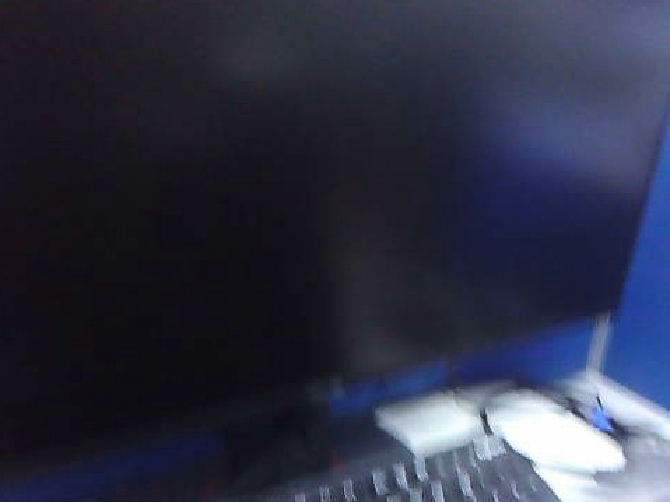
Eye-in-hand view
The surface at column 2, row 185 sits 28.8 centimeters from the camera.
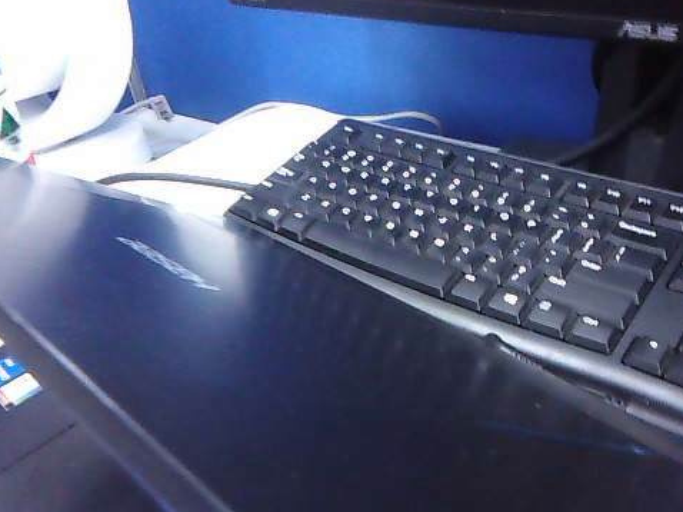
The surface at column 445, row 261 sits 38.6 centimeters from the camera.
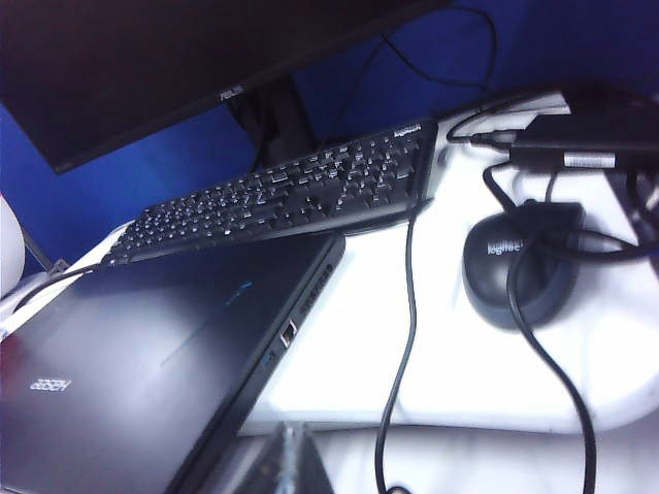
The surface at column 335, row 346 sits 29.6 centimeters from the camera.
